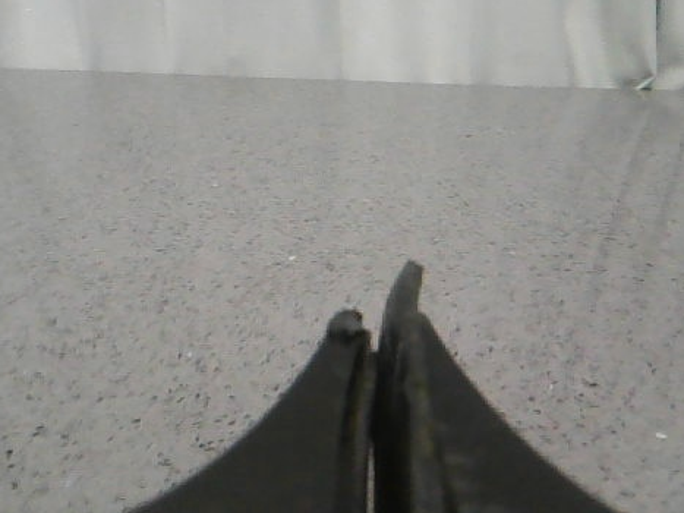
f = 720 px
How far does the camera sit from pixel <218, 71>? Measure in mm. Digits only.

773

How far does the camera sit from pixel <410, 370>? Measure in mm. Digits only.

97

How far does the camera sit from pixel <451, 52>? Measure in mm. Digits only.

753

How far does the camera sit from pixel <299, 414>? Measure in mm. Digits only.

87

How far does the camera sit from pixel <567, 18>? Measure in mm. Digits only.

729

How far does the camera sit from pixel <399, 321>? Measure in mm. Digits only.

115

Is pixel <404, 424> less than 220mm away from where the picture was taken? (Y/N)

Y

